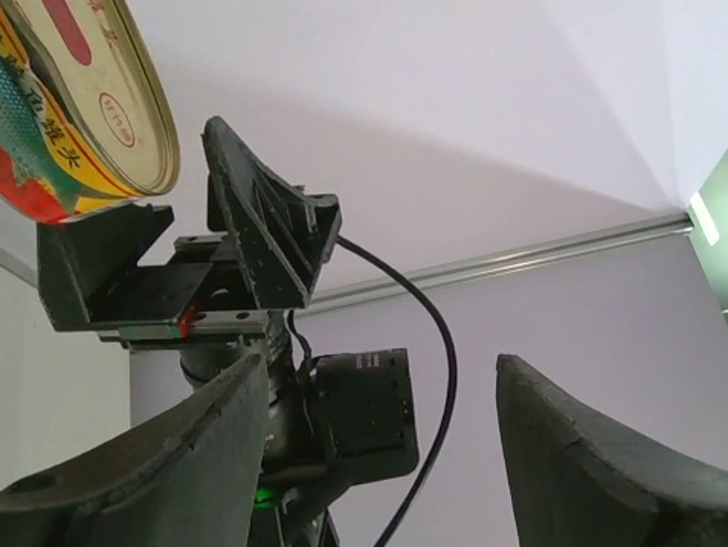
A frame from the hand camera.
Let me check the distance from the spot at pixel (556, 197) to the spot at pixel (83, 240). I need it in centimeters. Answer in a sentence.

They're about 69.8cm apart.

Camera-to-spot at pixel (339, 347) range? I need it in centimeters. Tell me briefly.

Around 96.2cm.

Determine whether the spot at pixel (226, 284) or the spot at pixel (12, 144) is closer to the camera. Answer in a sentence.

The spot at pixel (12, 144) sits closer.

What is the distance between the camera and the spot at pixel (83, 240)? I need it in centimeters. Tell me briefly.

Maybe 25.4cm.

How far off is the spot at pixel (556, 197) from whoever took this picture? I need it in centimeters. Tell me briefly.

Close to 82.7cm.

